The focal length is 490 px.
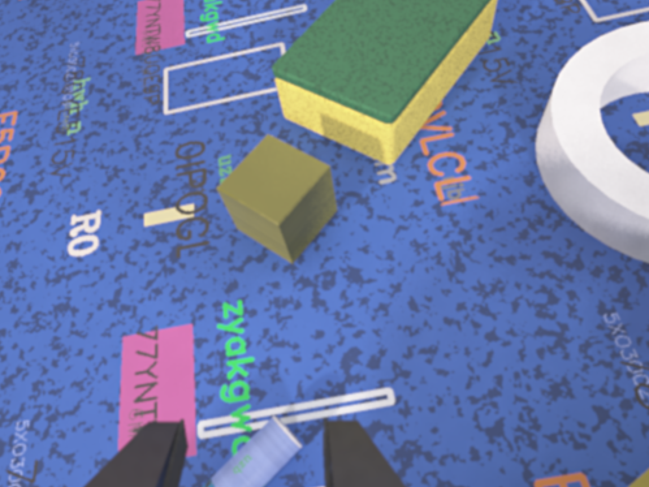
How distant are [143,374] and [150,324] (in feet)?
0.07

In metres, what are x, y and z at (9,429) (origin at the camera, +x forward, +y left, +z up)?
(0.188, 0.124, -0.073)

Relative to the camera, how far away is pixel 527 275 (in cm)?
19.6

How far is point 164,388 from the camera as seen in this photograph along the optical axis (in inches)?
7.44

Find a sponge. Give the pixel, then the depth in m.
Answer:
(386,51), 0.220 m

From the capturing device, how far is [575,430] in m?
0.17

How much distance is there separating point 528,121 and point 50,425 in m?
0.24

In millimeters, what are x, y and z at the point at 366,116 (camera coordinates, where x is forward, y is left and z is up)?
(212, -18, 54)

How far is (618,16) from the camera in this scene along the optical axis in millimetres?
260

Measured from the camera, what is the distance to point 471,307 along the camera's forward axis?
0.19 meters

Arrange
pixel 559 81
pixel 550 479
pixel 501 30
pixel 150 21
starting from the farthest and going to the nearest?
pixel 150 21, pixel 501 30, pixel 559 81, pixel 550 479

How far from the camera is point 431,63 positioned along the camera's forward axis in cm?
21.3

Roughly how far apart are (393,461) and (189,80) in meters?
0.22

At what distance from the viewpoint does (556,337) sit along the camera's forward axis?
183 mm

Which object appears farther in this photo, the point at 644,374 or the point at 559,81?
the point at 559,81

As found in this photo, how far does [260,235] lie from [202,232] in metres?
0.03

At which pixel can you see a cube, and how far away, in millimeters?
(280,197), 188 millimeters

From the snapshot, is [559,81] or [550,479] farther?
[559,81]

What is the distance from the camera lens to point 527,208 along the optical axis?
0.21 meters
